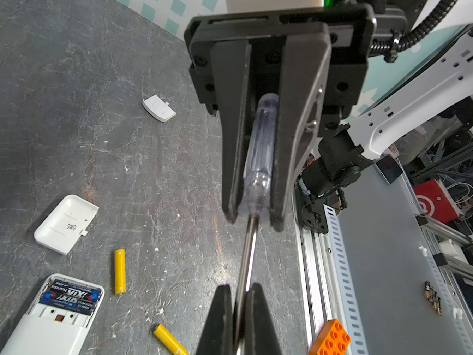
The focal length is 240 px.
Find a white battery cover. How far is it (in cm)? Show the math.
Pixel: (66, 224)
Endpoints: (52, 211), (80, 235)
Size in pixels = √((80 - 52)² + (235 - 211)²) = 37 px
Actual size ≈ 3.8 cm
Depth = focal length × actual size / size in pixels = 240 × 3.8 / 37 = 24.6 cm
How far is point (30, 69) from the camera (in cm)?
33.0
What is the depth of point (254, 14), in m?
0.128
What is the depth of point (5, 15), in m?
0.355
